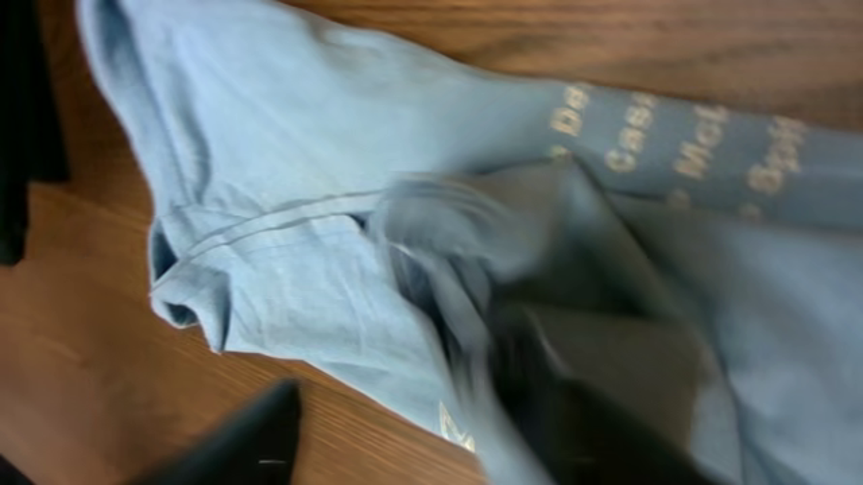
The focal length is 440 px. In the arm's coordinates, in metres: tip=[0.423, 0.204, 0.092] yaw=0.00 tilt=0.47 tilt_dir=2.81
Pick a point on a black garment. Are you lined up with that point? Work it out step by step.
Black garment: pixel (31, 140)
Spot straight below the gripper: (508, 297)
Error right in the image ≈ -0.354 m
Error up in the image ≈ 0.042 m
Image right, in the arm's axes = (cos(yaw), sin(yaw)) = (cos(0.00), sin(0.00)) = (1.000, 0.000)
Image up, in the arm's axes = (-sin(yaw), cos(yaw)) = (0.000, 1.000)
Move = error right × image right + error up × image up = -0.354 × (1.000, 0.000) + 0.042 × (0.000, 1.000) = (-0.354, 0.042) m
Goal = tip + move = (0.423, 0.204) + (-0.354, 0.042) = (0.069, 0.246) m
Length of the move = √((-0.354)² + 0.042²) = 0.356 m
Lined up (within 0.02 m)? 0.356 ≥ 0.02, so no
